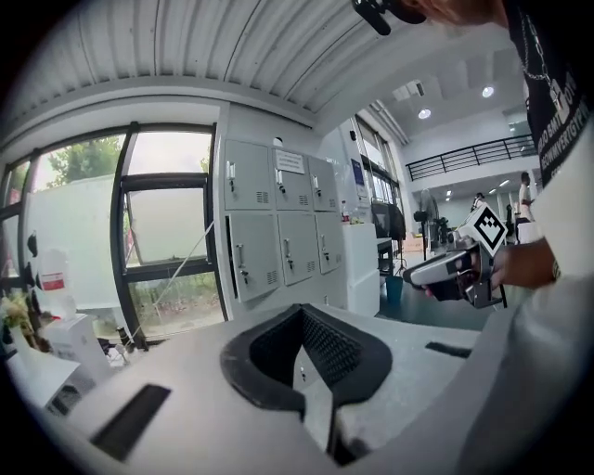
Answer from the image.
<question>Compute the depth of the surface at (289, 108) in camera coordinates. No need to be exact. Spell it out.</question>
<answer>one hundred thirty-six centimetres</answer>
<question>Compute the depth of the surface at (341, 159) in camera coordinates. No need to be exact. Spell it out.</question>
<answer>two hundred four centimetres</answer>
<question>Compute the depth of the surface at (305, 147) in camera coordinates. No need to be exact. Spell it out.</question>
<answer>one hundred sixty-one centimetres</answer>
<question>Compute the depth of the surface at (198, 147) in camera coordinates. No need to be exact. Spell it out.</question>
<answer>one hundred seventeen centimetres</answer>
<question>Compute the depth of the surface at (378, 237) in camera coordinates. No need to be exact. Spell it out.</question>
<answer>two hundred thirty-three centimetres</answer>
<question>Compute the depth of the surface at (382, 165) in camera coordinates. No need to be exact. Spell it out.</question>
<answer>four hundred one centimetres</answer>
